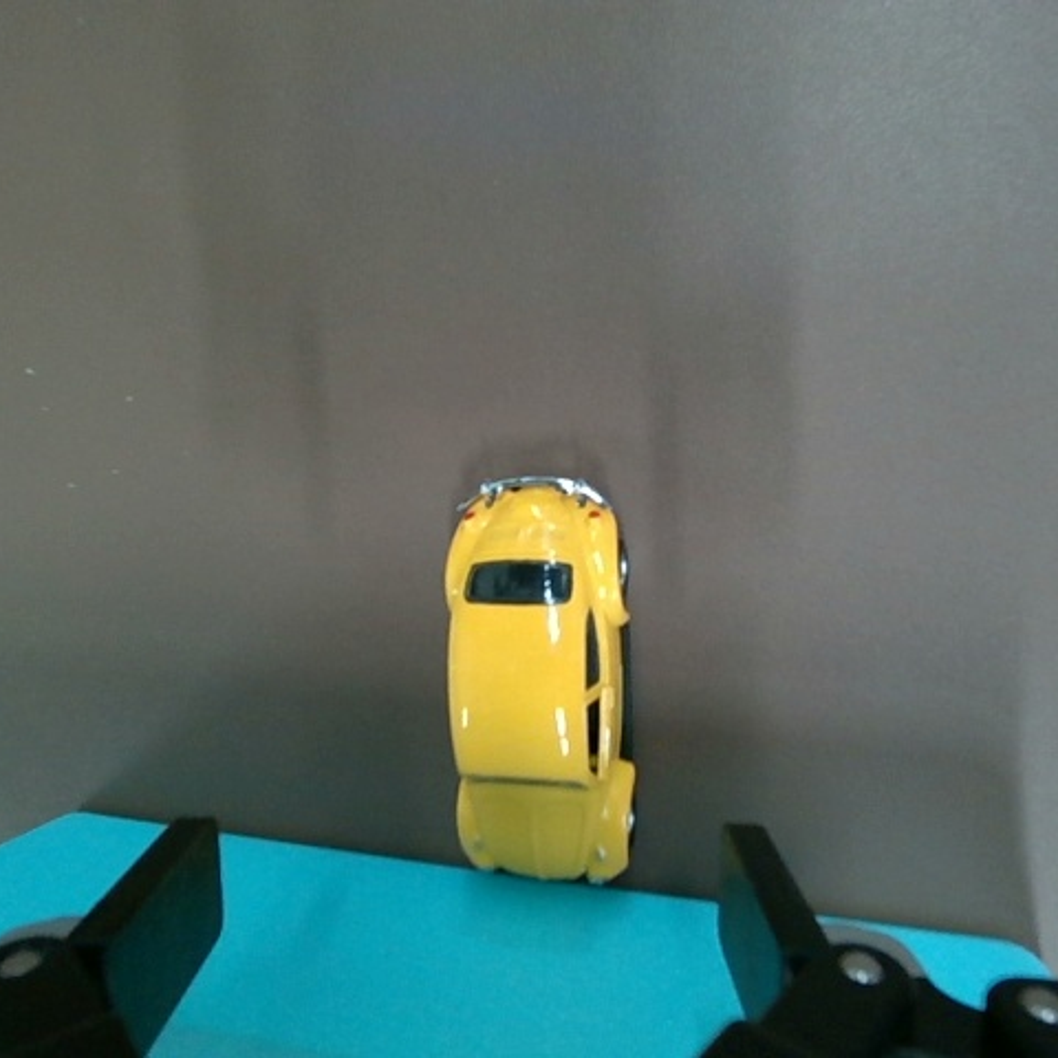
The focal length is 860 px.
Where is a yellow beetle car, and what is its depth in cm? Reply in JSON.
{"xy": [536, 563], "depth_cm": 20.6}
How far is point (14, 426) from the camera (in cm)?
26.5
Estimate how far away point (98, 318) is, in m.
0.253
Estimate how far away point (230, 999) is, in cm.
18.6
